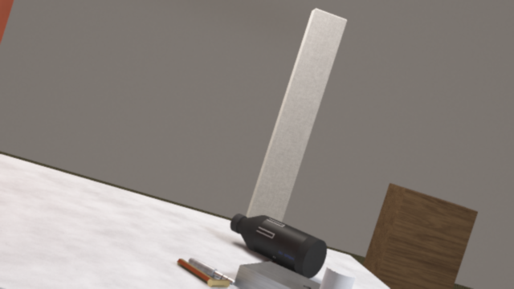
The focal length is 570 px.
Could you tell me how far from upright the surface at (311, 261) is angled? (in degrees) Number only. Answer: 0
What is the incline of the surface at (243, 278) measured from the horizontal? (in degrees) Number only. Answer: 90
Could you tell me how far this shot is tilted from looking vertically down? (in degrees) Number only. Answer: 89
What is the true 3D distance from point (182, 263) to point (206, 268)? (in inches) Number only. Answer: 1.1
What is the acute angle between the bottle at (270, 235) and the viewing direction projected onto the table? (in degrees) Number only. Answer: 51
